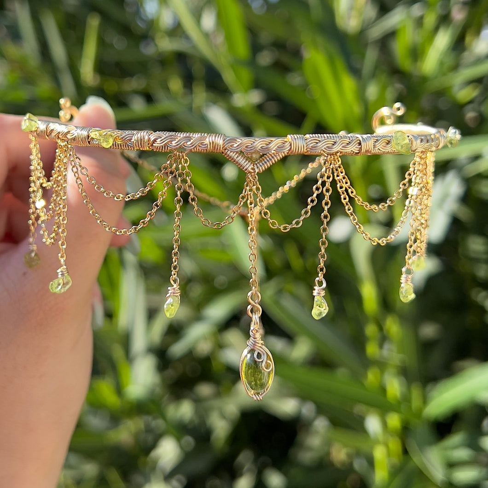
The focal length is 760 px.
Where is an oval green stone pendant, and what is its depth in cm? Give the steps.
Location: (257, 371)
Endpoints: (256, 349), (257, 399)
Size in the image = sqrt((257 - 256)**2 + (399 - 349)**2) = 50 px
Actual size ~ 1.6 cm
Distance = focal length * actual size / size in the image = 760 * 1.6 / 50 = 24.3 cm
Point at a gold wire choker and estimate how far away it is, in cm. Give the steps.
Location: (250, 195)
Endpoints: (31, 192), (429, 201)
Size in the image = sqrt((429 - 31)**2 + (201 - 192)**2) = 398 px
Actual size ~ 12.6 cm
Distance = focal length * actual size / size in the image = 760 * 12.6 / 398 = 24.1 cm
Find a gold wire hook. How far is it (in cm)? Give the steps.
Location: (387, 114)
Endpoints: (371, 124), (404, 105)
Size in the image = sqrt((404 - 371)**2 + (124 - 105)**2) = 38 px
Actual size ~ 1.4 cm
Distance = focal length * actual size / size in the image = 760 * 1.4 / 38 = 28.0 cm
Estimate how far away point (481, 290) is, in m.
0.35
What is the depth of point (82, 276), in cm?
24.9
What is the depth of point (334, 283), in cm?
36.3
